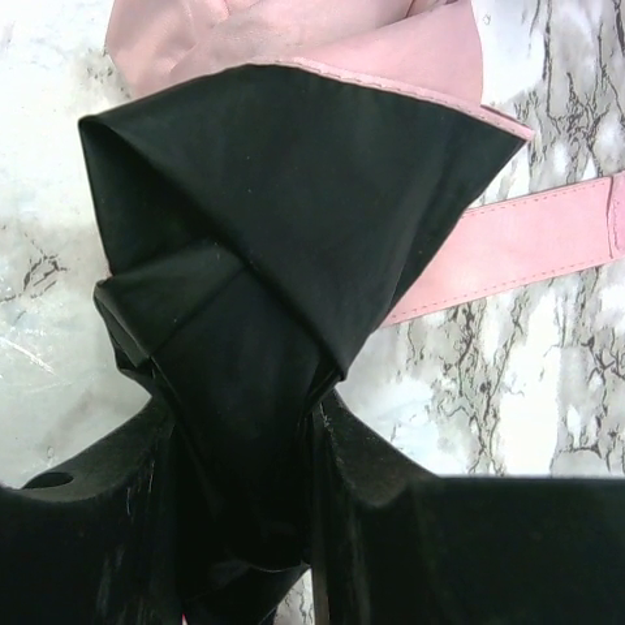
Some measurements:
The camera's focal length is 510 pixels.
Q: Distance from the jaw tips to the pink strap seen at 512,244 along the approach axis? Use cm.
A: 4.8 cm.
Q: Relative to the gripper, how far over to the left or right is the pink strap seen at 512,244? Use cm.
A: Right: 8.7 cm.
